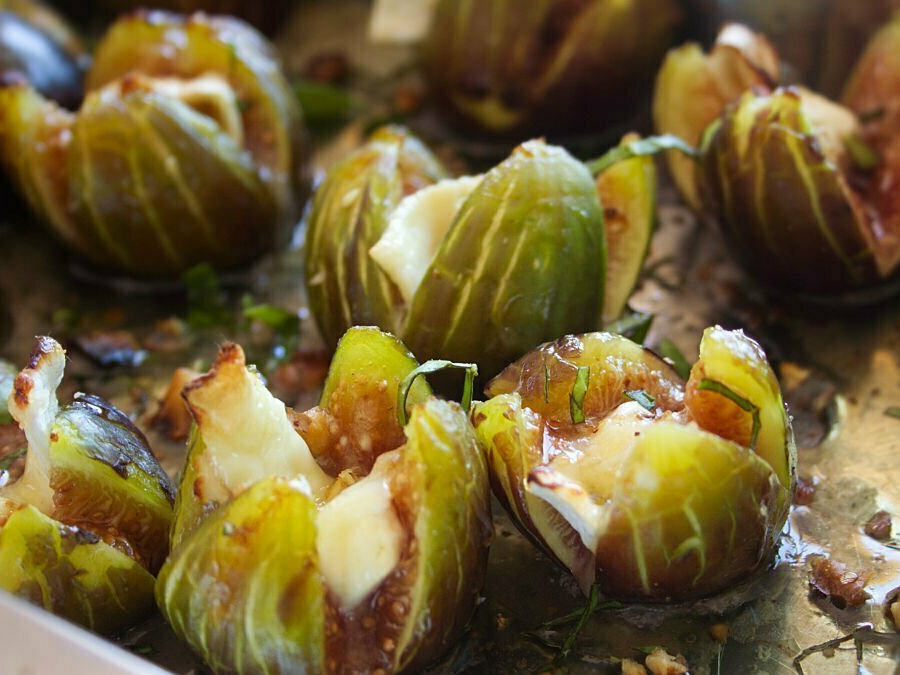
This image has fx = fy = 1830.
**Of the green herb garnish located at (640,151) and the roasted fig located at (327,529), which sits deeper in the scene?**
The green herb garnish is deeper.

**From where the camera sits, does the melted cheese located at (359,539) lie nearer than the chopped walnut located at (174,407)? Yes or no?**
yes

**Estimate the camera's range to point (180,310). In cm, please.**
31.8 centimetres from the camera.

**distance from the roasted fig located at (327,529) to the melted cheese located at (359,539)? In cm, please.**
approx 0.4 centimetres

**Using depth, how far is point (601,387) from the chopped walnut located at (174,407)? In cm, please.**
Roughly 7.4 centimetres.

